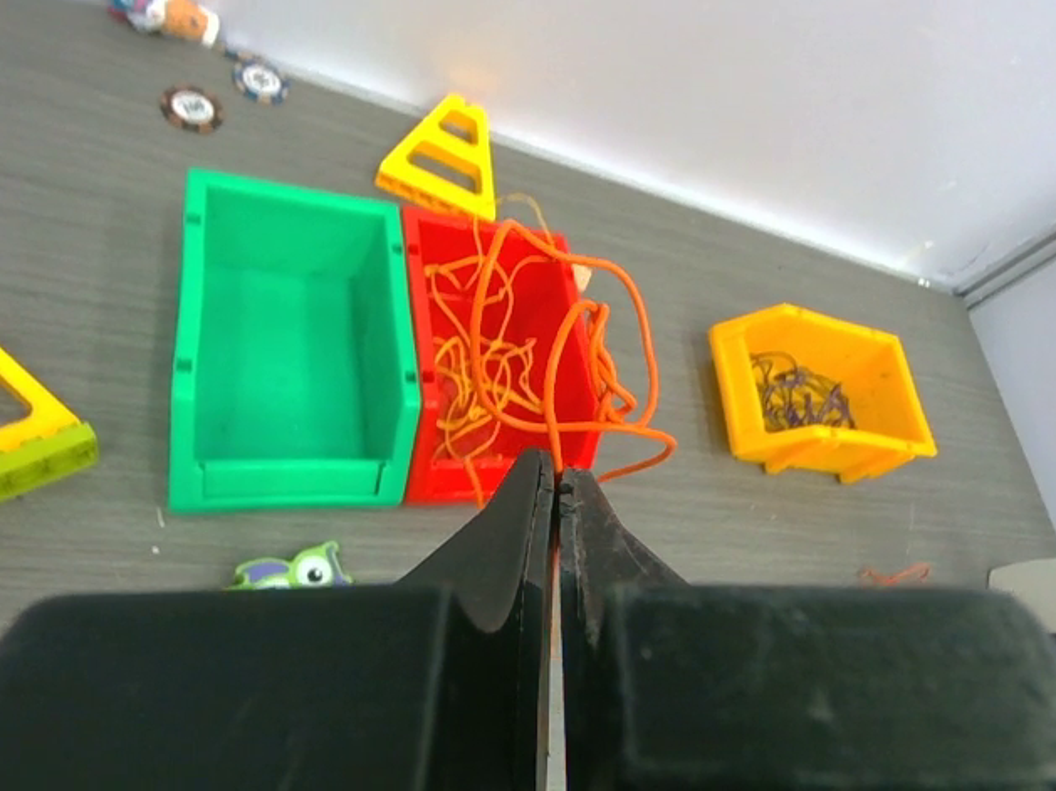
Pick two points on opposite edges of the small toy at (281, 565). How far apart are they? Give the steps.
Real span: about 5.1 cm
Opposite edges: (236, 568), (338, 563)
Apparent span = sqrt((338 - 236)^2 + (568 - 563)^2) = 102 px
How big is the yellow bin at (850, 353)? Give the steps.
Real span: about 16.1 cm
Opposite edges: (800, 308), (841, 481)
Apparent span = sqrt((841 - 800)^2 + (481 - 308)^2) = 178 px
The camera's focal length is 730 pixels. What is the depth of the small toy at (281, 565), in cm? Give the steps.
Depth = focal length * real span / apparent span = 730 * 5.1 / 102 = 36.5 cm
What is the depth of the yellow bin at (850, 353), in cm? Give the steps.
Depth = focal length * real span / apparent span = 730 * 16.1 / 178 = 66.0 cm
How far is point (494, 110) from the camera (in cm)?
64.9
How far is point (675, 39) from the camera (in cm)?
60.5
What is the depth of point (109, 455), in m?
0.385
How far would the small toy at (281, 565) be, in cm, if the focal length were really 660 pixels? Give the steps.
Depth = focal length * real span / apparent span = 660 * 5.1 / 102 = 33.0 cm
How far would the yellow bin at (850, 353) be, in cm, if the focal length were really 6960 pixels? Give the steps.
Depth = focal length * real span / apparent span = 6960 * 16.1 / 178 = 629.5 cm
